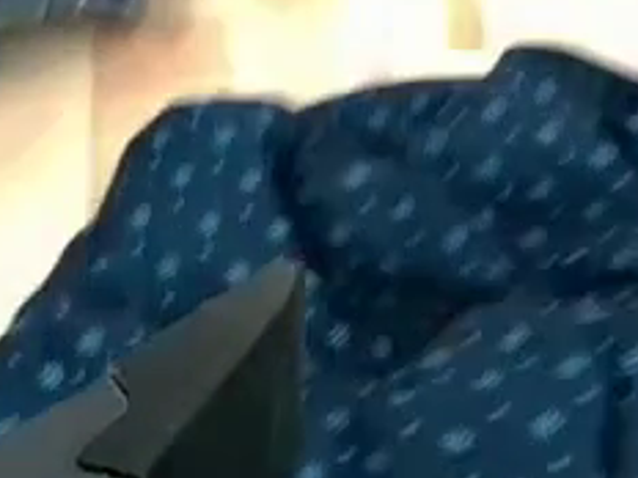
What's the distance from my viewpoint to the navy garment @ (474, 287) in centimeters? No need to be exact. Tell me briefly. Somewhere near 23cm.
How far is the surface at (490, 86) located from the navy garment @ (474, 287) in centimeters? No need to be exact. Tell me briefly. Roughly 6cm.
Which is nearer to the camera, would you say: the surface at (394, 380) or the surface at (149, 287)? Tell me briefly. The surface at (394, 380) is the nearer one.
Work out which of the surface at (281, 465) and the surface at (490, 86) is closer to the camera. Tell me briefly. The surface at (281, 465), by the look of it.
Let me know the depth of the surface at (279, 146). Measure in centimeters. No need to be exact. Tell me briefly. 25cm.
